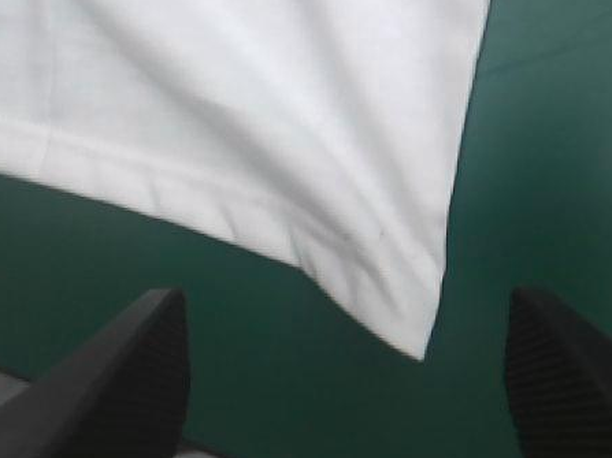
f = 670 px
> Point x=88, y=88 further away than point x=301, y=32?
Yep.
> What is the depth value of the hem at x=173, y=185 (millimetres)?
251 mm.
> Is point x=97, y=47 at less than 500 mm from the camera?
Yep.
